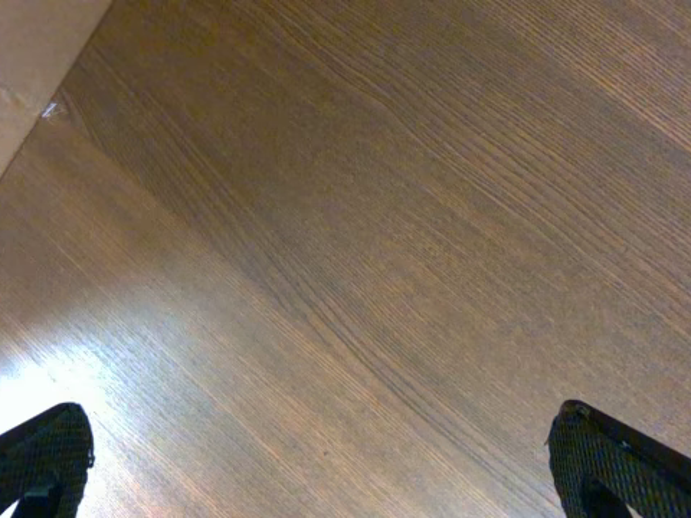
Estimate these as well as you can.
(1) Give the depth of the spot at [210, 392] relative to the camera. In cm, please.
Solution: 39.6 cm
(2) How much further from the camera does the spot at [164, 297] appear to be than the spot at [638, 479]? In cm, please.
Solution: 33.2 cm
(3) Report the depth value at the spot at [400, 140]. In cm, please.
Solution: 36.6 cm
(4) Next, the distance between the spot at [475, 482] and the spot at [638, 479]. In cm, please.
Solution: 32.1 cm
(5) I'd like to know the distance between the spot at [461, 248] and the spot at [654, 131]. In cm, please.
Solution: 15.5 cm
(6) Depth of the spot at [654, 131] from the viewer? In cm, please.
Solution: 33.5 cm
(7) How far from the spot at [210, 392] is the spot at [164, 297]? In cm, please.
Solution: 9.2 cm
